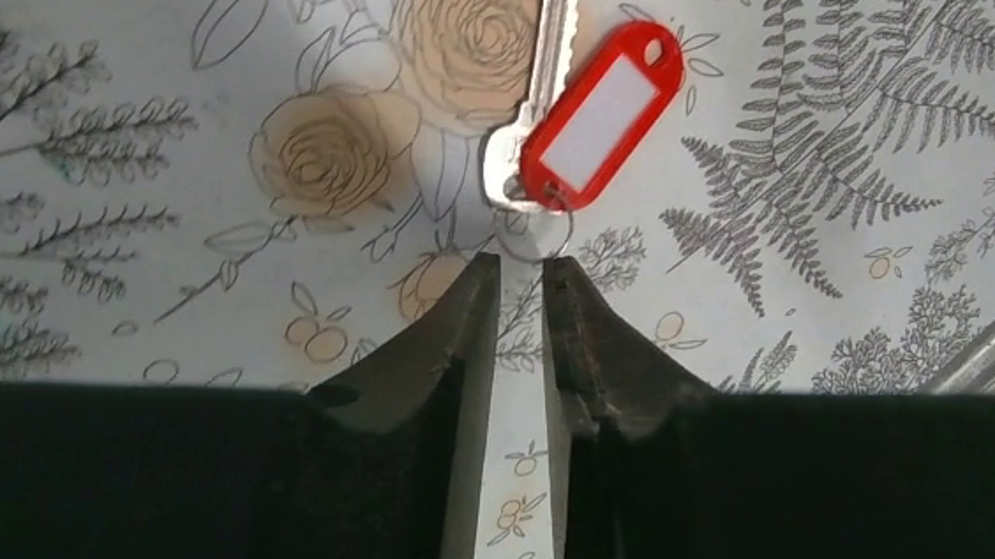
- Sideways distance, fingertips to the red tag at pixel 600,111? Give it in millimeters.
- Right 19 millimeters
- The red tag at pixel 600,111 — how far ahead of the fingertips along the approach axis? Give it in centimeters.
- 3.0 centimeters
